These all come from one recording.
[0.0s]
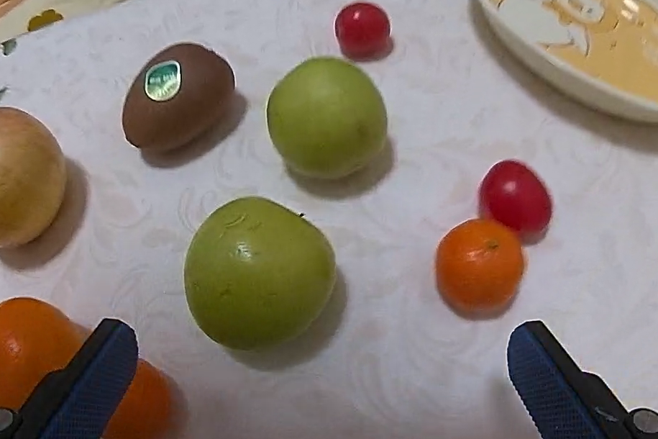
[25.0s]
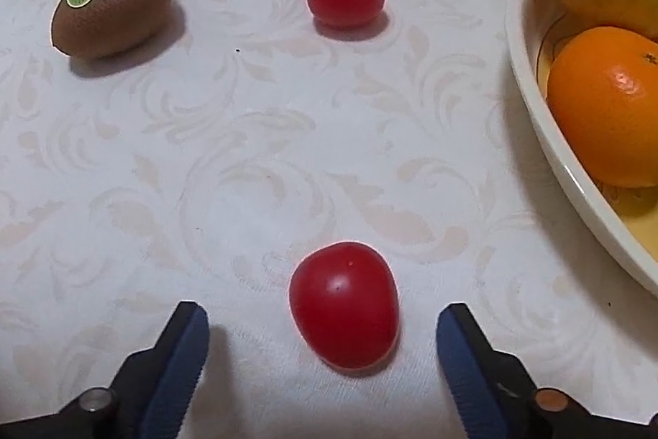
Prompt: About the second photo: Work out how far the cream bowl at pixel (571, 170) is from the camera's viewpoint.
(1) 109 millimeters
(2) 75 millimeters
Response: (1)

